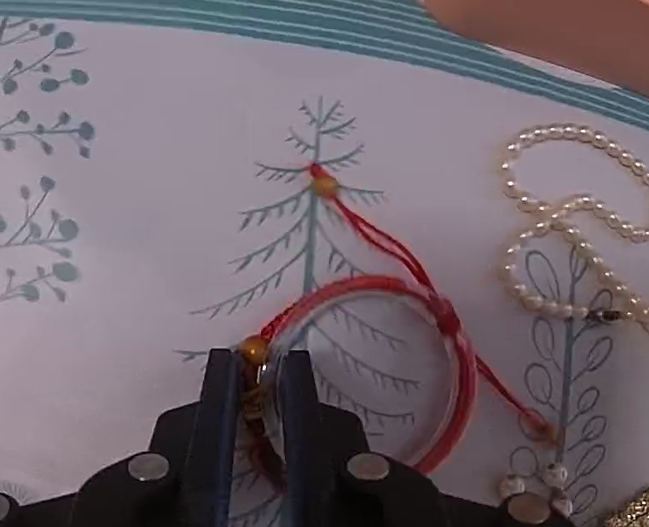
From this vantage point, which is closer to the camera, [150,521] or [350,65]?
[150,521]

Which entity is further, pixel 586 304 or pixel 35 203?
pixel 586 304

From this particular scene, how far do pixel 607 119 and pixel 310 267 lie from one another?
0.126 m

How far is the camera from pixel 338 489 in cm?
8.0

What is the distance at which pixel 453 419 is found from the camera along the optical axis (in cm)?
14.0

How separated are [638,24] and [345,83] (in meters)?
0.101

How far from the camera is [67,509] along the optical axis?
0.072 metres

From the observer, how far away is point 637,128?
17.3 cm

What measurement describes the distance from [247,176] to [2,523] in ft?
0.344

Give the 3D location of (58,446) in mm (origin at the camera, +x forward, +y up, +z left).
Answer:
(119, -49, 68)

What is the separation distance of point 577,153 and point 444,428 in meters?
0.101

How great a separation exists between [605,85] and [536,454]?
0.135m

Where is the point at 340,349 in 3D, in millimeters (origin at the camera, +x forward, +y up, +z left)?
(137, -23, -4)

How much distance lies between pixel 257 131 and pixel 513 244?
83 millimetres

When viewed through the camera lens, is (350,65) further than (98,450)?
Yes

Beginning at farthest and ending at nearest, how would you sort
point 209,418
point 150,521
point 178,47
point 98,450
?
1. point 178,47
2. point 98,450
3. point 209,418
4. point 150,521

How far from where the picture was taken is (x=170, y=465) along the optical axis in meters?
0.078

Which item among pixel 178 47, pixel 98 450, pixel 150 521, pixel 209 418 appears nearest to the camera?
pixel 150 521

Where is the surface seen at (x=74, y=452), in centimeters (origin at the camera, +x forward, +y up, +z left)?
(11.9, -5.1, 6.3)

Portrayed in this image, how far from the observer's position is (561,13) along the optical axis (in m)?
0.140

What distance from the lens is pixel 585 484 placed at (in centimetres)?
14.6

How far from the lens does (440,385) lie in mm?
141

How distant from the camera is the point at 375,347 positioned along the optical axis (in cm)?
13.9
